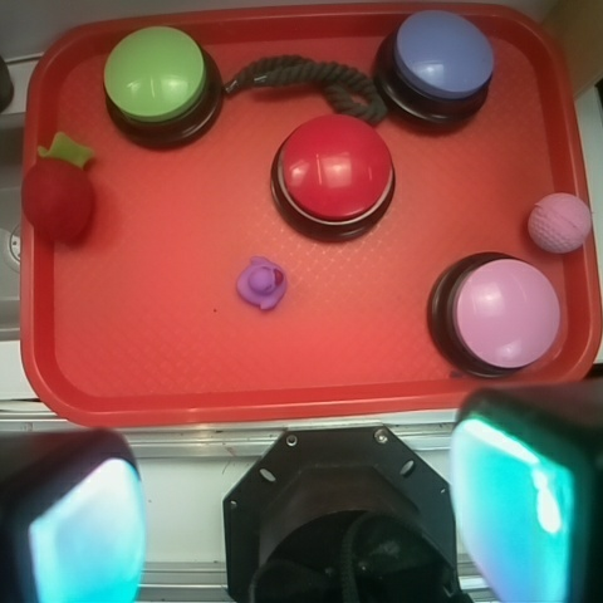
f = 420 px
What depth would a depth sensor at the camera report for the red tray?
28.4 centimeters
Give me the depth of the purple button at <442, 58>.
26.4 centimeters
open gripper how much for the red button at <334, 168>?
7.2 centimeters
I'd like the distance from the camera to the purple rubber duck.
26.8 centimeters
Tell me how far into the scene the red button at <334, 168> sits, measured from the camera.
26.0 centimeters
